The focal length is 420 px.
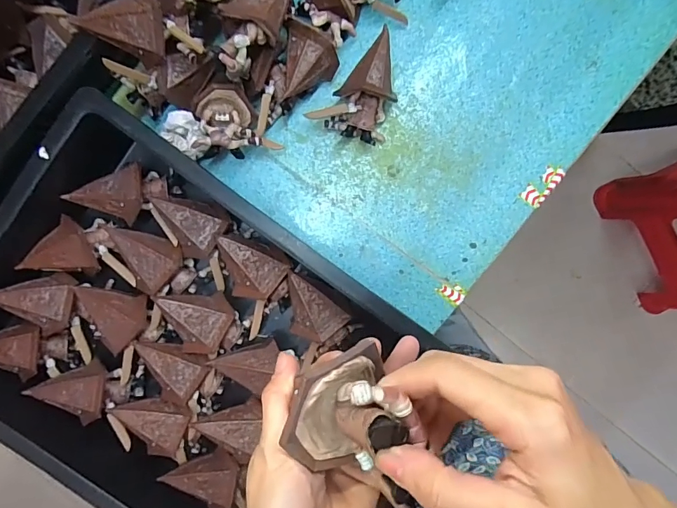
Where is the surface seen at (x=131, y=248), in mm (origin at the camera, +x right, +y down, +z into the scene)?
(-201, -5, 407)

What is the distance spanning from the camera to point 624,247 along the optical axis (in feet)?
3.763

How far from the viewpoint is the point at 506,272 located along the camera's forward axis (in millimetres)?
1272

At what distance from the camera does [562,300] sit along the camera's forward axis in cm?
122.8

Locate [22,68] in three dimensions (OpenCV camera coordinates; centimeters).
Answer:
(-33.6, -19.8, 44.6)

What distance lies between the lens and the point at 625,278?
1.169 m

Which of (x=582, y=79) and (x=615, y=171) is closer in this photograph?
(x=582, y=79)

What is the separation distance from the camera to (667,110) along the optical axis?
1.862 ft

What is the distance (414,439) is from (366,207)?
30.9cm

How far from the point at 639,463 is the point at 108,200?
1449mm

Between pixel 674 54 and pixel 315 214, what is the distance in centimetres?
44.2

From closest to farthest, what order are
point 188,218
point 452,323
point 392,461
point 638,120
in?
point 392,461 < point 188,218 < point 638,120 < point 452,323

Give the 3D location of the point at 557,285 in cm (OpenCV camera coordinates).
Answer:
(64.1, 9.2, 122.8)

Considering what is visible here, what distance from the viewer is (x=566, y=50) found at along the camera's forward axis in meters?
0.452

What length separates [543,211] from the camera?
1204 millimetres

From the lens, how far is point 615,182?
1079 millimetres

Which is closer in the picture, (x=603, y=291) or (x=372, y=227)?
(x=372, y=227)

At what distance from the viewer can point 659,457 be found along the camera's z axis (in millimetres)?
1157

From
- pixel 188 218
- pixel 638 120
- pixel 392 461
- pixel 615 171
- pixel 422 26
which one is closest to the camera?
pixel 392 461

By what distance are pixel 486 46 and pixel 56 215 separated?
0.476 meters

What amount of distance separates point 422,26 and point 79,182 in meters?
0.389

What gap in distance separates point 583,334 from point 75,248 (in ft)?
4.232
